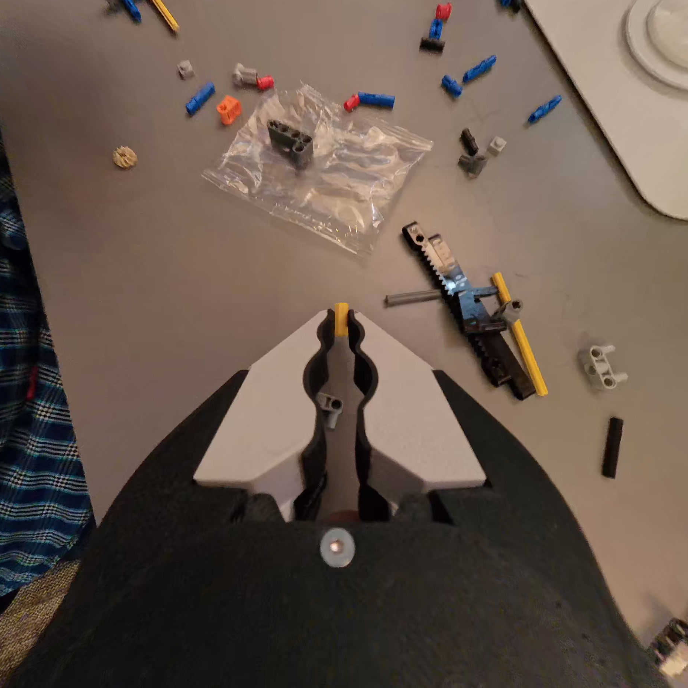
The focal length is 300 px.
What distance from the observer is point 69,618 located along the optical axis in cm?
4.5

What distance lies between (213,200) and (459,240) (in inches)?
5.93

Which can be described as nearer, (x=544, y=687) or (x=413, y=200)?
(x=544, y=687)

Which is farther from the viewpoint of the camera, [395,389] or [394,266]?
[394,266]

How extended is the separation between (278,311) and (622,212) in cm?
21.7

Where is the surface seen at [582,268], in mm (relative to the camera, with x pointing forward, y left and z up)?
(177, -141, 45)

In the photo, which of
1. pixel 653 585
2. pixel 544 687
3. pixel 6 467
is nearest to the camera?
pixel 544 687

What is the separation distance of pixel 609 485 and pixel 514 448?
139mm

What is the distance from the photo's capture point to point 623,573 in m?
0.150

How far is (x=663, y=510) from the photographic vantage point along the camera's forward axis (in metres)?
0.156

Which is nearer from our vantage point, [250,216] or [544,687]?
[544,687]

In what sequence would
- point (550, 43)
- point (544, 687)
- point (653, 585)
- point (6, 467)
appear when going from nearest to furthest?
point (544, 687), point (653, 585), point (6, 467), point (550, 43)

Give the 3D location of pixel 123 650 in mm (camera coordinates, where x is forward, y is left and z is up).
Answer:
(39, 29, -40)

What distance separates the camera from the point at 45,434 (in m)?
0.181

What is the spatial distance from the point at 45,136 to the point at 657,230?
38.1 cm

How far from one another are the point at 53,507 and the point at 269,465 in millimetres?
221

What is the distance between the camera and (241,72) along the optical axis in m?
0.185

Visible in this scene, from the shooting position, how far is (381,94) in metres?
0.187

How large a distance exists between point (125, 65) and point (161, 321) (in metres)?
0.176

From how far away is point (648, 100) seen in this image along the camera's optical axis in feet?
0.633

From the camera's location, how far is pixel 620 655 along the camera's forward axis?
0.140 feet

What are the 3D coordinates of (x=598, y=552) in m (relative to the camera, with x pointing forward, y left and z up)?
(0.152, -0.128, -0.104)

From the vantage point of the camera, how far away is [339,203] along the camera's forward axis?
180mm
